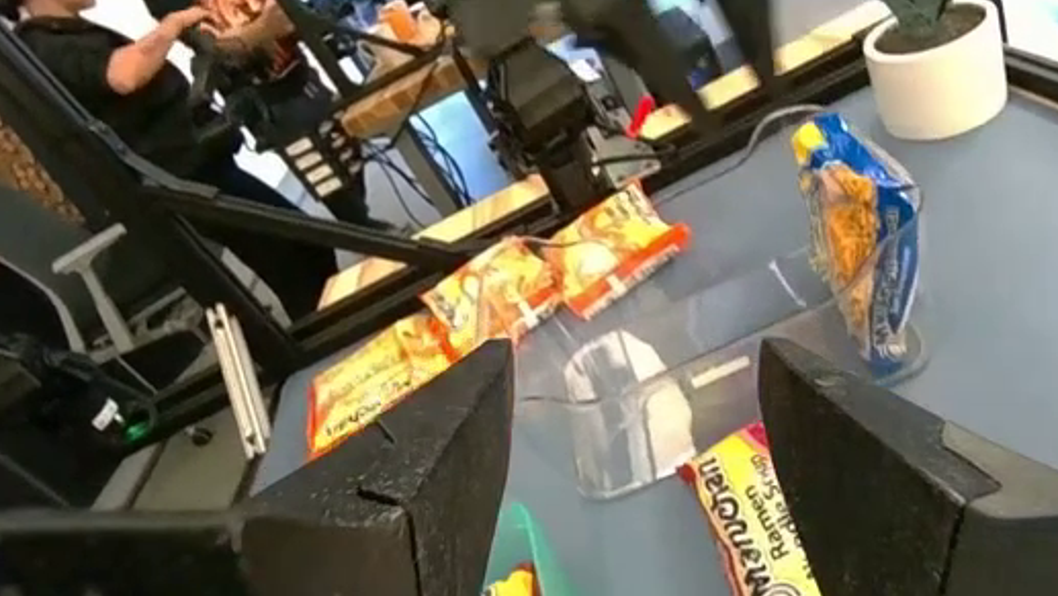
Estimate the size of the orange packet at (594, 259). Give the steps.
Physical span: about 9.6 cm
Edge pixels: (561, 284), (655, 215)
Span in the image = sqrt((655 - 561)^2 + (284 - 215)^2) = 117 px
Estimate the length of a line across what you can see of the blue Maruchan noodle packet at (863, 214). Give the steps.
Physical span: about 13.9 cm
Edge pixels: (848, 125), (891, 372)
Span in the image = sqrt((891 - 848)^2 + (372 - 125)^2) = 251 px
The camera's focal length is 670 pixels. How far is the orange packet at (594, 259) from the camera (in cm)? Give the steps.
Depth = focal length * physical span / span in the image = 670 * 9.6 / 117 = 55.0 cm
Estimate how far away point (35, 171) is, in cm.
239.8
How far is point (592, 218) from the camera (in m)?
0.60
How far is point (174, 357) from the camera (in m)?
2.45
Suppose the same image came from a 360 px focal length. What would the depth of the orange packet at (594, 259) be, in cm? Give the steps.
Depth = focal length * physical span / span in the image = 360 * 9.6 / 117 = 29.5 cm
